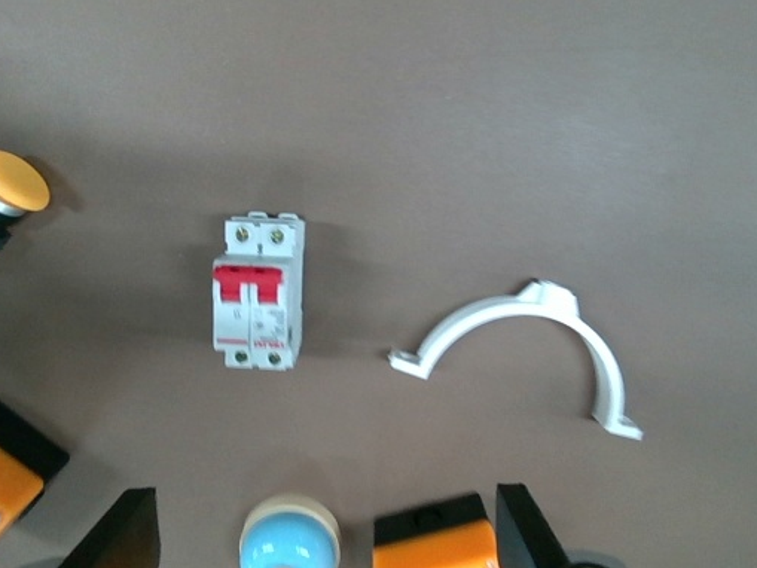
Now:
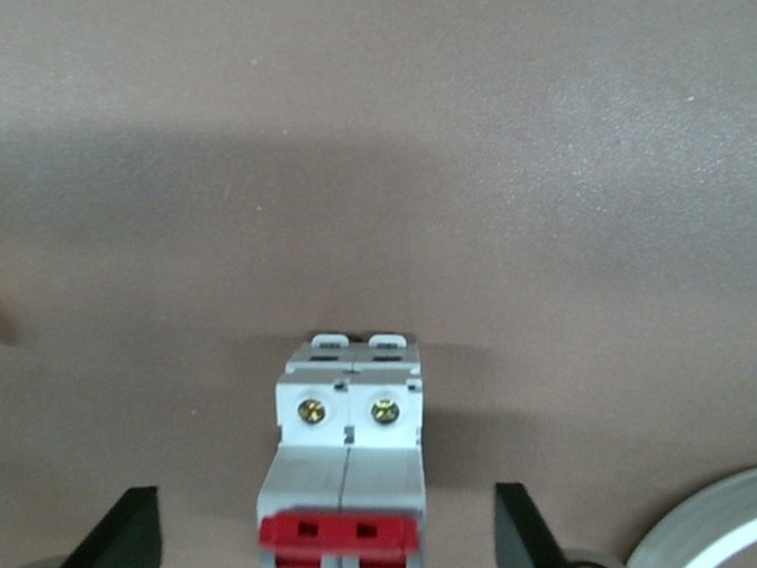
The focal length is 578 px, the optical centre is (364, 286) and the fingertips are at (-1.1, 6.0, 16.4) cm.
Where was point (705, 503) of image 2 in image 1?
[454, 315]
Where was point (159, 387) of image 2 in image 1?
[161, 240]
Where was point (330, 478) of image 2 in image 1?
[247, 260]
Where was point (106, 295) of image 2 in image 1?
[134, 185]
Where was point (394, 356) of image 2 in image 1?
[288, 219]
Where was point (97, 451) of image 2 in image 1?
[123, 276]
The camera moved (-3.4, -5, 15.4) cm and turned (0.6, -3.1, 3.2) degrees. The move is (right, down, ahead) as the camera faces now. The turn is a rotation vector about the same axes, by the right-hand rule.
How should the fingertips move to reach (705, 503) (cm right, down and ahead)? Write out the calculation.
Same point in image 1: (454, 315)
Lens distortion: small
With the camera's turn undone = (454, 315) rotated by (-0.6, 3.1, -3.2) degrees = (488, 315)
Parallax in x = 488 - 705 = -217 px
Pixels from centre = 488 - 364 = 124 px
Depth = (focal length · move right - pixels from centre · move ahead) / parallax = (578 · (-3.4) - 124 · 15.4) / (-217) = (-1965.2 - 1909.6) / (-217) = -3874.8 / (-217) = 17.9 cm
Right of the camera ≈ 10.7 cm
Down from the camera ≈ 6.8 cm
Offset = (right, down, depth) - fingertips = (10.7, 6.8, 17.9) - (-1.1, 6.0, 16.4) = (11.8, 0.8, 1.5) cm
Would the fingertips close on that exact spot? no
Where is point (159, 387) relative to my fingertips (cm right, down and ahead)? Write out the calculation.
Same point in image 1: (161, 240)
Lens distortion: small
With the camera's turn undone = (161, 240) rotated by (-0.6, 3.1, -3.2) degrees = (194, 257)
Parallax in y = 257 - 387 = -130 px
Pixels from centre = 257 - 286 = -29 px
Depth = (focal length · move down - pixels from centre · move ahead) / parallax = (578 · (-5) - (-29) · 15.4) / (-130) = (-2890 - (-446.6)) / (-130) = -2443.4 / (-130) = 18.8 cm
Right of the camera = (x - centre x) · depth / focal length = (159 - 364) · 18.8 / 578 = -6.7 cm
Down from the camera = (y - centre y) · depth / focal length = (387 - 286) · 18.8 / 578 = 3.3 cm
Offset = (right, down, depth) - fingertips = (-6.7, 3.3, 18.8) - (-1.1, 6.0, 16.4) = (-5.6, -2.7, 2.4) cm
Would the fingertips close on that exact spot? no
